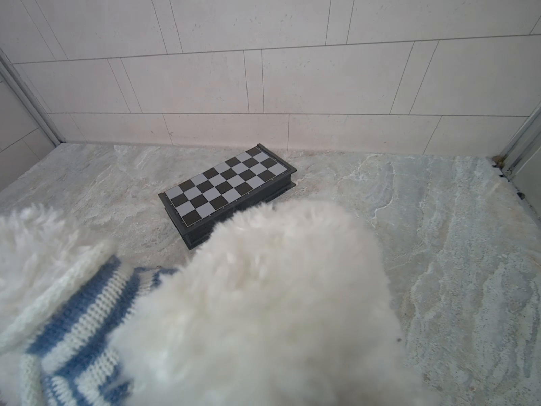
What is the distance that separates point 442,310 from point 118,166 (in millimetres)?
705

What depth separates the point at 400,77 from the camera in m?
0.486

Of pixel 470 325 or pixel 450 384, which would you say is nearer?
pixel 450 384

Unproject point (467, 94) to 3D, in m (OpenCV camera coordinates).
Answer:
(0.368, -0.189, 0.490)

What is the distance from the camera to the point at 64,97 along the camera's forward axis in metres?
0.599

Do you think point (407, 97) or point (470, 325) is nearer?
point (470, 325)

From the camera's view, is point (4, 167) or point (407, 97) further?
point (4, 167)

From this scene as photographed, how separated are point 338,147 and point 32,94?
85.8 centimetres

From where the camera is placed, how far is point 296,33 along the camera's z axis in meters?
0.458

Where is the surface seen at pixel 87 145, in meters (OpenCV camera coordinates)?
(-0.548, -0.161, 0.637)

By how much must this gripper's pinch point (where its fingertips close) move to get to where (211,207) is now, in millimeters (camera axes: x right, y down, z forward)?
(-99, -47, 313)

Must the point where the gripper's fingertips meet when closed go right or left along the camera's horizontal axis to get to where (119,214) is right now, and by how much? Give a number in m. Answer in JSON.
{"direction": "left", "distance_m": 0.309}

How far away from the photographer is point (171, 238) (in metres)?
0.404

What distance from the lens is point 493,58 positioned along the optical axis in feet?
1.480

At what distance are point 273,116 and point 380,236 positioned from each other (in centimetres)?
34.7

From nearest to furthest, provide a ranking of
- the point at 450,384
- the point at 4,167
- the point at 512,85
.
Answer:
the point at 450,384 < the point at 512,85 < the point at 4,167

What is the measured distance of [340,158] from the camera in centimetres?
55.2

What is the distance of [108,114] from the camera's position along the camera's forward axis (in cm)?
61.7

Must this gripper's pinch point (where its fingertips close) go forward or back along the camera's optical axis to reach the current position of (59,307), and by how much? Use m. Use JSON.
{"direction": "back", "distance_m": 0.021}

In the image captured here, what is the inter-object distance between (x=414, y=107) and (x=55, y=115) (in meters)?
0.950

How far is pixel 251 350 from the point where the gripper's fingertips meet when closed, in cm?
2.9

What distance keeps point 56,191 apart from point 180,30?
1.478 ft

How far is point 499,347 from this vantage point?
0.958ft

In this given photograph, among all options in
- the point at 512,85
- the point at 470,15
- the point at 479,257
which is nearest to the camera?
the point at 479,257

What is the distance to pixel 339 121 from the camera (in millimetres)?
555

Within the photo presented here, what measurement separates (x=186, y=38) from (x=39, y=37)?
1.210ft

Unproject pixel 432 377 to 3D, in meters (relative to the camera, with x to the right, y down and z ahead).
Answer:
(0.183, 0.186, 0.269)
